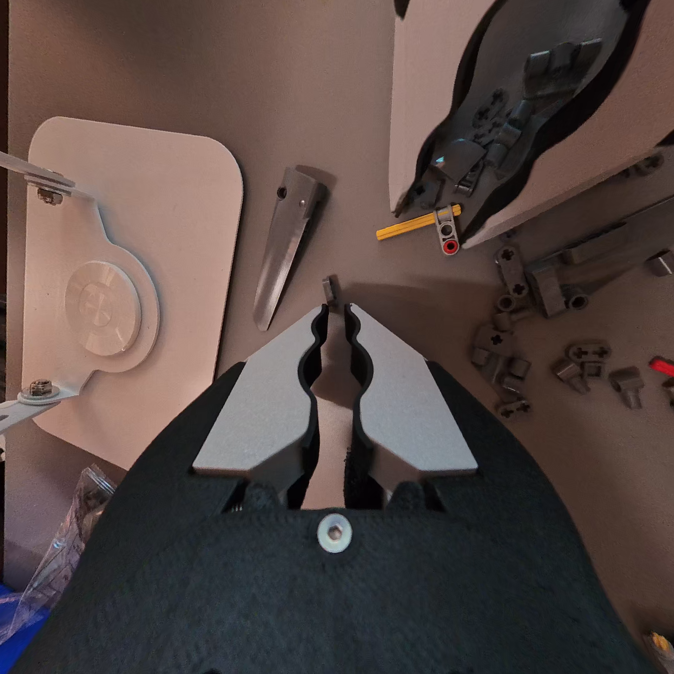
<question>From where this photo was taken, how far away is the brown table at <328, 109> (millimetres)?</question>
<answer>Approximately 144 mm.</answer>
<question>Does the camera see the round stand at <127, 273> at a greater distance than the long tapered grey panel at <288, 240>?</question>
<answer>yep</answer>
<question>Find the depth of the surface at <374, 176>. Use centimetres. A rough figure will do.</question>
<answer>Close to 14 cm.</answer>
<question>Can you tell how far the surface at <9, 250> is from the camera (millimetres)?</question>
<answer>Around 214 mm.</answer>
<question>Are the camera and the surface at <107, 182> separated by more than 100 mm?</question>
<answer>yep</answer>
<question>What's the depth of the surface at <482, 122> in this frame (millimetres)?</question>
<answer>I'd say 124 mm.</answer>
